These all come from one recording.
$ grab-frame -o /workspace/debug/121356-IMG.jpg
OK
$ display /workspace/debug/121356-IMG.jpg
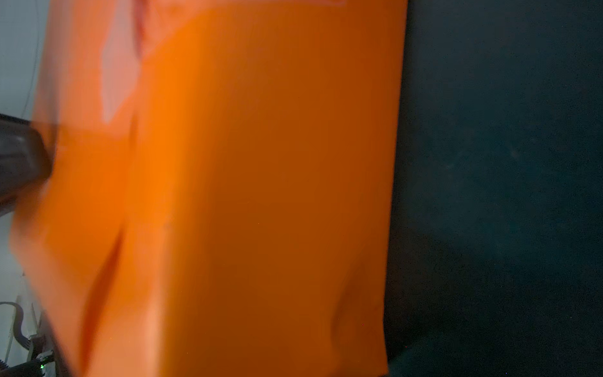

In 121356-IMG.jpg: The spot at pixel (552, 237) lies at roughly 0.061 m from the camera.
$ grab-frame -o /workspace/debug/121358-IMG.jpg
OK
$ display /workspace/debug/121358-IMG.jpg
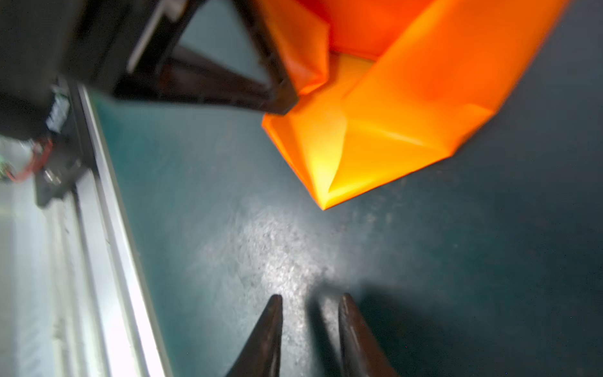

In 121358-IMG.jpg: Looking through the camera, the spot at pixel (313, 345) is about 0.107 m away.
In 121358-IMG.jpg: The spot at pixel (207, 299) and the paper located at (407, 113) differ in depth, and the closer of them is the paper located at (407, 113).
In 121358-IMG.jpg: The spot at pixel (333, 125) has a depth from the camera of 0.124 m.
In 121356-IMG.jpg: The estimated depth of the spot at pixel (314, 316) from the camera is 0.055 m.
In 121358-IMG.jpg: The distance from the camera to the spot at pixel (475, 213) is 0.095 m.
